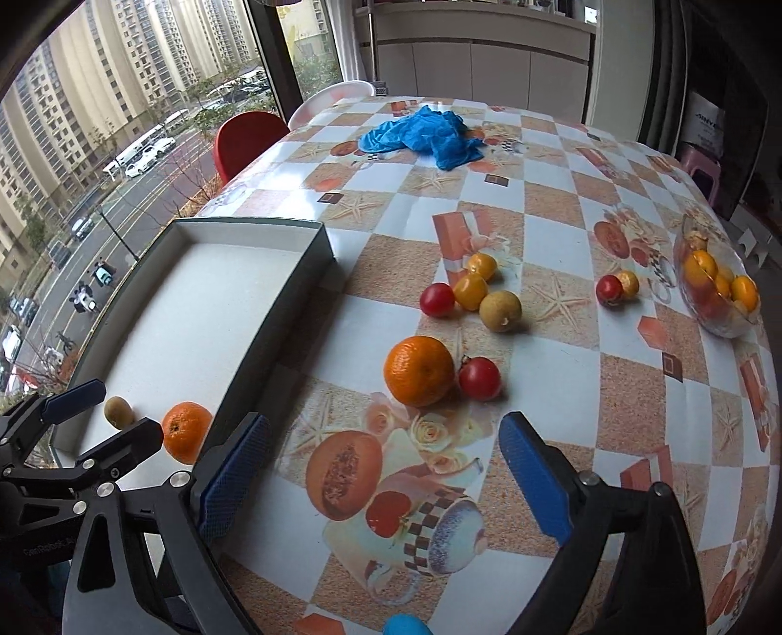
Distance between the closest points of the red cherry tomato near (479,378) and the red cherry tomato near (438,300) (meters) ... 0.038 metres
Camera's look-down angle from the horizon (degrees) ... 56 deg
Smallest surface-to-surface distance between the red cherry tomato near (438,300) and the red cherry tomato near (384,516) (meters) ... 0.107 metres
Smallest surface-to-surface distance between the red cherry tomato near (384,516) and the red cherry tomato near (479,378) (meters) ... 0.063 metres
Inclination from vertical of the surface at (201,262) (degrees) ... 89 deg
